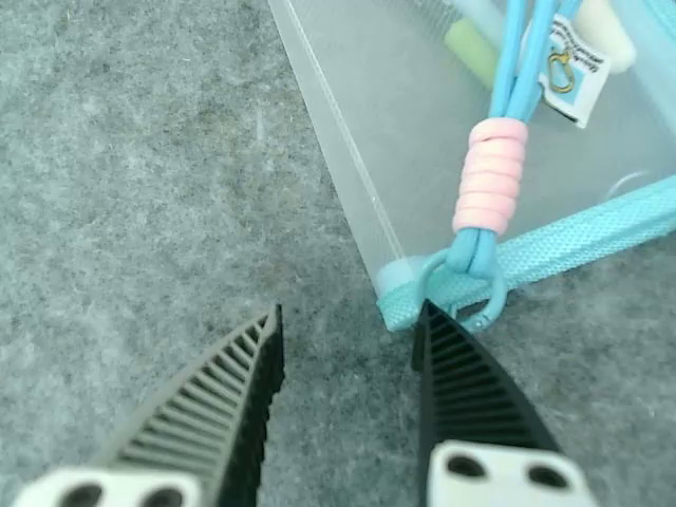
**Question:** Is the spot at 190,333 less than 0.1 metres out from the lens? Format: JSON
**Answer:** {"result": false}

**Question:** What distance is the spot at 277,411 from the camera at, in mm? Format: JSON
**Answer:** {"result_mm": 147}

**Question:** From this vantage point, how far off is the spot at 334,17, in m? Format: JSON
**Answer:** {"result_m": 0.188}

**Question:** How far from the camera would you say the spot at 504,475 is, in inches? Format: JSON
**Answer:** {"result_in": 2.9}

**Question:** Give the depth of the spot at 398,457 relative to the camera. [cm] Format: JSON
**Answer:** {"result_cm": 14.1}

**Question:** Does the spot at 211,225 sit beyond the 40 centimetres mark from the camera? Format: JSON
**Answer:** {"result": false}

